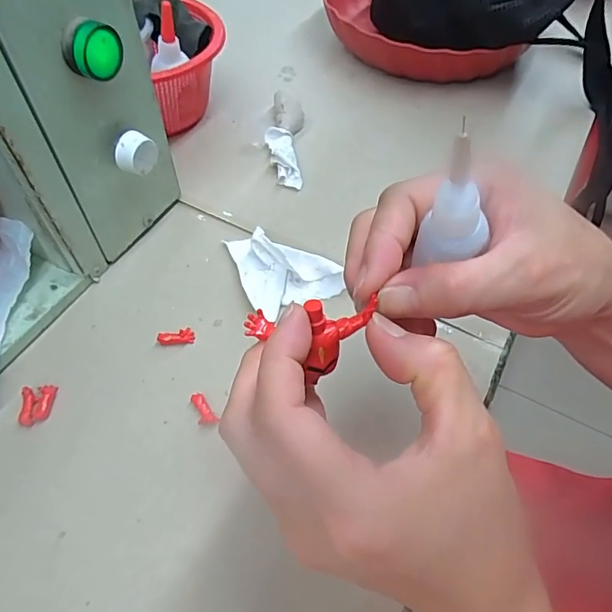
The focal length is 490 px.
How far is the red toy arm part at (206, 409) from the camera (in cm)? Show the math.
Edges: (197, 393), (210, 425)
True size ≈ 2.1 cm
Size in the image = √((210 − 197)² + (425 − 393)²) = 35 px
Distance from the camera = focal length × true size ÷ size in the image = 490 × 2.1 ÷ 35 = 29.4 cm
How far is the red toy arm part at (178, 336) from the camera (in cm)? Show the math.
Edges: (156, 340), (195, 335)
True size ≈ 2.6 cm
Size in the image = √((195 − 156)² + (340 − 335)²) = 39 px
Distance from the camera = focal length × true size ÷ size in the image = 490 × 2.6 ÷ 39 = 32.7 cm
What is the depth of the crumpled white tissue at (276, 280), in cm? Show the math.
Edges: (251, 305), (342, 267)
True size ≈ 7.1 cm
Size in the image = √((342 − 251)² + (305 − 267)²) = 99 px
Distance from the camera = focal length × true size ÷ size in the image = 490 × 7.1 ÷ 99 = 35.1 cm
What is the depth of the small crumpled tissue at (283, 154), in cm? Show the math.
Edges: (275, 126), (290, 188)
True size ≈ 5.5 cm
Size in the image = √((290 − 275)² + (188 − 126)²) = 64 px
Distance from the camera = focal length × true size ÷ size in the image = 490 × 5.5 ÷ 64 = 42.1 cm
